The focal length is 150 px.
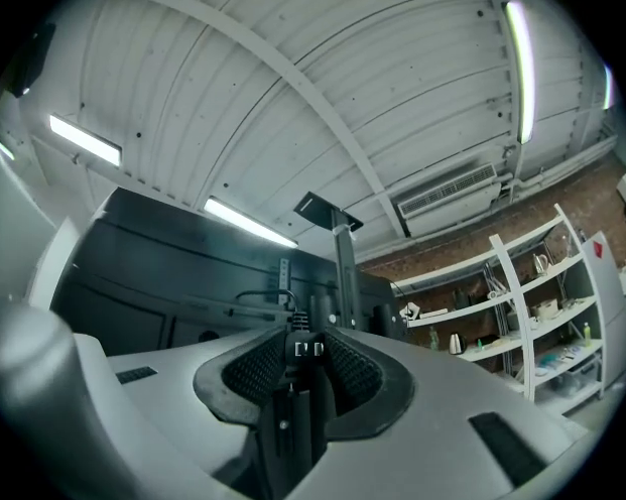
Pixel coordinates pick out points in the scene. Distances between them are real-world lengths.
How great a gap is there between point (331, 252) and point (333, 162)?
1.88 metres

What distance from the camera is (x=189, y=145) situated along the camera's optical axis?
109.7cm

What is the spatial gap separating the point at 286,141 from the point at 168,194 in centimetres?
176.2

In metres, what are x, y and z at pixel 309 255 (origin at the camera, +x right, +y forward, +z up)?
(-0.011, 0.543, -0.020)

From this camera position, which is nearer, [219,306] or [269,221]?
[219,306]

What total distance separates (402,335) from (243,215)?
5.525ft

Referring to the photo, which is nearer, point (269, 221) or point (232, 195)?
point (232, 195)

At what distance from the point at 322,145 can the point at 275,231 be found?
3.522 ft

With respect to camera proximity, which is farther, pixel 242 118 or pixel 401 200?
pixel 401 200

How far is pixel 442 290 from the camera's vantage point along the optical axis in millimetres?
1663

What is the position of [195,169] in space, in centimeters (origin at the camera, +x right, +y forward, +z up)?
(-130.7, 134.1, 90.7)

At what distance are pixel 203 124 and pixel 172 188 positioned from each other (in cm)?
102.8

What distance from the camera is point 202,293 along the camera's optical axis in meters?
0.26

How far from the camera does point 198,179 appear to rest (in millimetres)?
1458

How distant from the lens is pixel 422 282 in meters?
1.52

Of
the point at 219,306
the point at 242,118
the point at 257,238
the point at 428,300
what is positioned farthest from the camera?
the point at 428,300

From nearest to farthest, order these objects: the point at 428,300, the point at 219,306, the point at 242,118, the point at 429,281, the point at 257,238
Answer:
the point at 219,306, the point at 257,238, the point at 242,118, the point at 429,281, the point at 428,300

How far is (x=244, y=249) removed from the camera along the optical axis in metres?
0.38

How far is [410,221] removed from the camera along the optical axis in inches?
69.00

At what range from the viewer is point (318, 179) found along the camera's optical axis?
1636 mm

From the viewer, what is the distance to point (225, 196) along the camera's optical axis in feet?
5.68

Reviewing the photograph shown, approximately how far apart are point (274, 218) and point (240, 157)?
0.99 m

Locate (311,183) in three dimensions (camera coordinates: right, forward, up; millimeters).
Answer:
(-9, 1686, 759)
